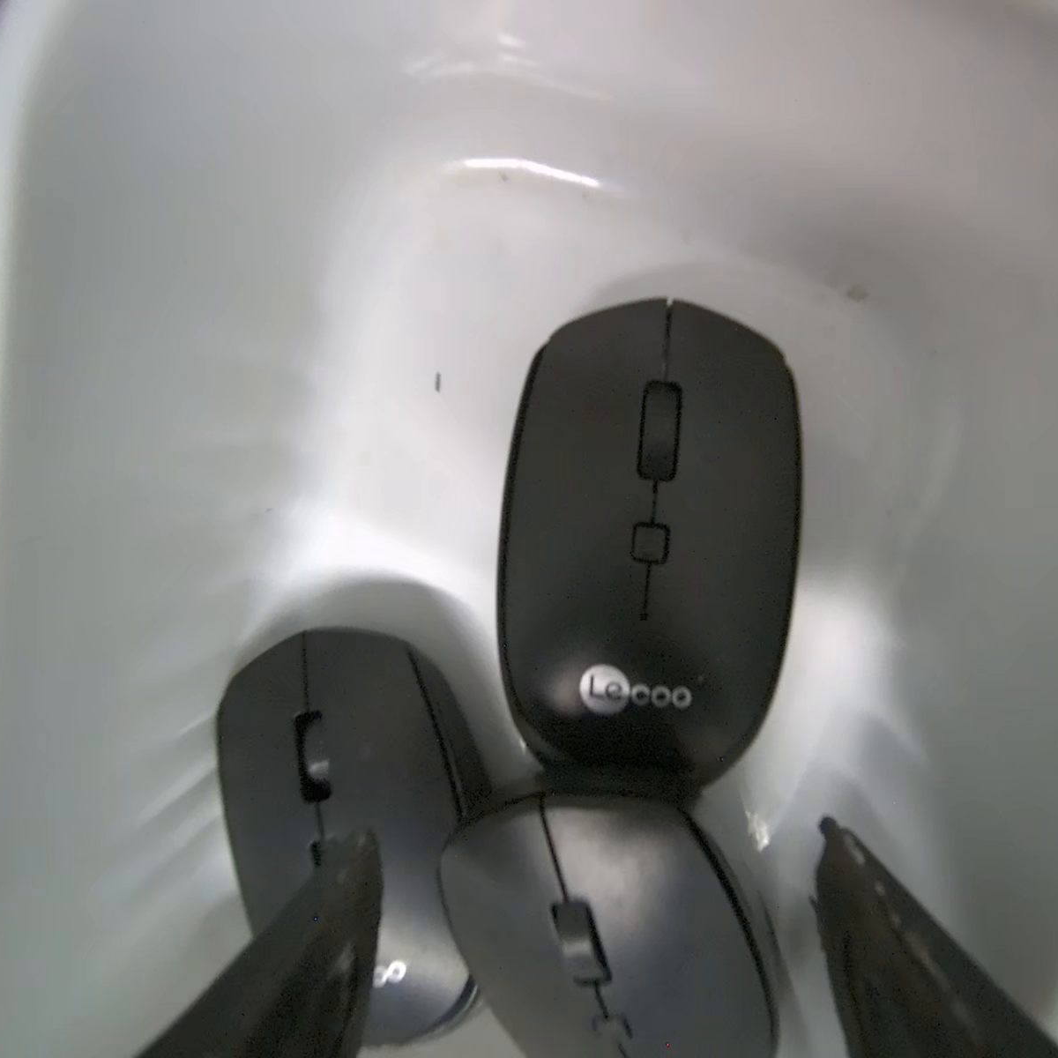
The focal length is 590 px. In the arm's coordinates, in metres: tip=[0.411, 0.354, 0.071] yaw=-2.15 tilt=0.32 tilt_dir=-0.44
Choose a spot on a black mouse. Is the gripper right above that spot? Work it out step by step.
Black mouse: at (606, 926)
Spot straight below the gripper: (603, 830)
Error right in the picture ≈ 0.001 m
Error up in the picture ≈ -0.016 m
Picture right, in the arm's axes = (cos(yaw), sin(yaw)) = (cos(-2.15), sin(-2.15)) = (-0.547, -0.837)
Picture up, in the arm's axes = (-sin(yaw), cos(yaw)) = (0.837, -0.547)
Move = error right · picture right + error up · picture up = 0.001 · (-0.547, -0.837) + (-0.016) · (0.837, -0.547) = (-0.014, 0.008) m
Target = tip + move = (0.411, 0.354) + (-0.014, 0.008) = (0.397, 0.362) m
Length of the move = √((-0.014)² + 0.008²) = 0.016 m
Lined up (within 0.02 m)? 0.016 < 0.02, so yes
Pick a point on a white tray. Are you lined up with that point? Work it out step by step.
White tray: at (131, 274)
Spot straight below the gripper: (603, 830)
Error right in the picture ≈ -0.071 m
Error up in the picture ≈ 0.085 m
Picture right, in the arm's axes = (cos(yaw), sin(yaw)) = (cos(-2.15), sin(-2.15)) = (-0.547, -0.837)
Picture up, in the arm's axes = (-sin(yaw), cos(yaw)) = (0.837, -0.547)
Move = error right · picture right + error up · picture up = -0.071 · (-0.547, -0.837) + 0.085 · (0.837, -0.547) = (0.110, 0.013) m
Target = tip + move = (0.411, 0.354) + (0.110, 0.013) = (0.521, 0.367) m
Length of the move = √(0.110² + 0.013²) = 0.111 m
Lined up (within 0.02 m)? 0.111 ≥ 0.02, so no
